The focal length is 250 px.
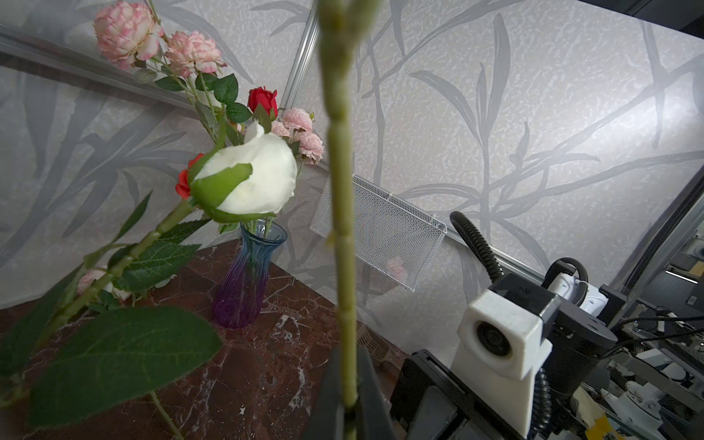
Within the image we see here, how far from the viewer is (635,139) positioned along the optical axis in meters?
0.567

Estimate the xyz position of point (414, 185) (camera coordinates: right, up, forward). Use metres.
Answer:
(0.190, 0.094, 0.732)

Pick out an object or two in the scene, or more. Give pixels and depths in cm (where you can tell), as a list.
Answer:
- green stem (343,228)
- big leaf (114,358): 9.2 cm
- white rose (255,179): 13.5 cm

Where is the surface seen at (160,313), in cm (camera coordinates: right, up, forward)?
(-8.4, -3.9, 10.9)

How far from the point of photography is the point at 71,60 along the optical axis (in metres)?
0.346

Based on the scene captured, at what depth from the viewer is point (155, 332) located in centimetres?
10.1

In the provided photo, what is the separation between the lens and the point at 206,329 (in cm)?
10.3

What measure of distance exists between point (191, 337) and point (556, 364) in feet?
0.794

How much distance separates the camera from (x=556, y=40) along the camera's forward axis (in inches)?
23.22

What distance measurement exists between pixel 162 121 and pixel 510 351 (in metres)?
0.668

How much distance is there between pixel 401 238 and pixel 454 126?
0.326 meters

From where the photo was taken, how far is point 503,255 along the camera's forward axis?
0.669 meters

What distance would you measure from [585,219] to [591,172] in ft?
0.352

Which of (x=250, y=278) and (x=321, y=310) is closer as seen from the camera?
(x=250, y=278)

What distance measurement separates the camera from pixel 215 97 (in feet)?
1.312

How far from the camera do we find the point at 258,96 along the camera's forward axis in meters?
0.453

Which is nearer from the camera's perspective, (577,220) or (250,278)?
(250,278)

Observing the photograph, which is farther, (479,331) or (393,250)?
(393,250)
